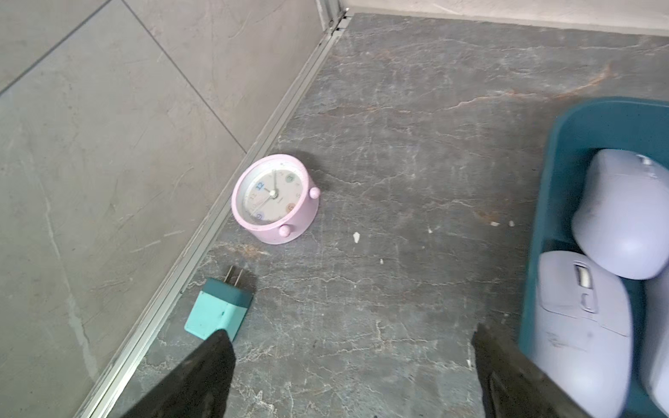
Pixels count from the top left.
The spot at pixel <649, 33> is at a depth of 29 centimeters.
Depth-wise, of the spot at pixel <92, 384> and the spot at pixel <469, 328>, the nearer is the spot at pixel <469, 328>.
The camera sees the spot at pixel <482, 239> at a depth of 25 centimeters.
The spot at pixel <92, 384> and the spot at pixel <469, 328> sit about 39 centimeters from each other.
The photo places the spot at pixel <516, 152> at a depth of 28 centimeters.
